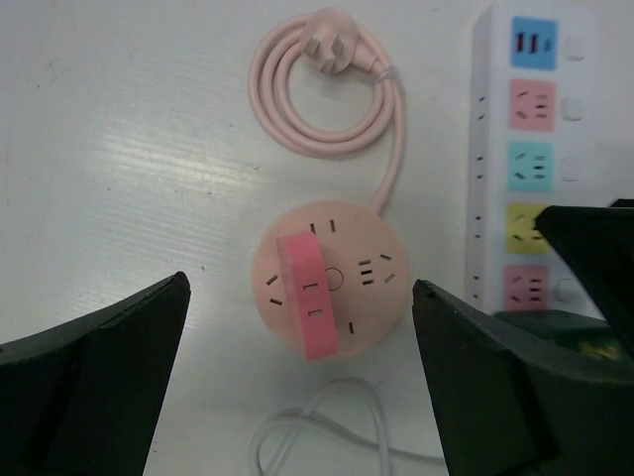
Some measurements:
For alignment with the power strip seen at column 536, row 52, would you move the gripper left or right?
Right.
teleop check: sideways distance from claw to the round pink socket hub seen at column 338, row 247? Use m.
Right by 0.019 m.
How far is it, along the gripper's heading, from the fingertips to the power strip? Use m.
0.185 m.
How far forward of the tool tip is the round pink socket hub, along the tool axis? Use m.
0.072 m.
